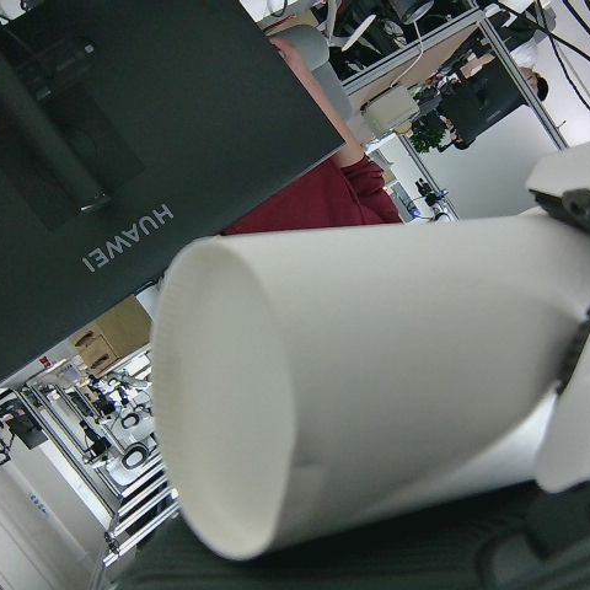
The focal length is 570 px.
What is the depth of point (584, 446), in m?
0.088
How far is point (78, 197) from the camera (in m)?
0.545
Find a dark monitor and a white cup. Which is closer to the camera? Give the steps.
Dark monitor: at (181, 110), depth ≈ 63.8 cm
White cup: at (350, 377), depth ≈ 8.9 cm
Comparison: 8.9 < 63.8
Closer: white cup
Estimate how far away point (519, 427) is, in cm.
10.1
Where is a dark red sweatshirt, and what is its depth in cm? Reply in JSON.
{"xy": [331, 197], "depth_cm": 132.7}
